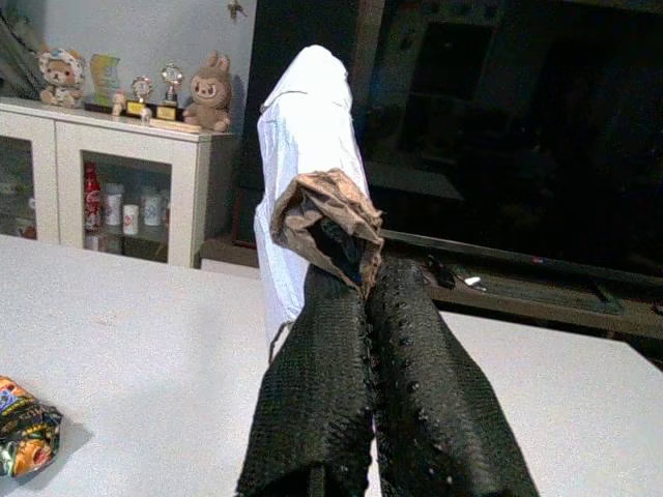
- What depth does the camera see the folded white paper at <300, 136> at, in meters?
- 0.107 m.
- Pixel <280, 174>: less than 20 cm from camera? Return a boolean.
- True
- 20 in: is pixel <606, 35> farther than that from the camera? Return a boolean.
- True
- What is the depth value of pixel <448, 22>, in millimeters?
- 906 mm.
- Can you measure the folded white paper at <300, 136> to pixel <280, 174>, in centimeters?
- 1.2 cm.
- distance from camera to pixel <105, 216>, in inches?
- 42.4 in.
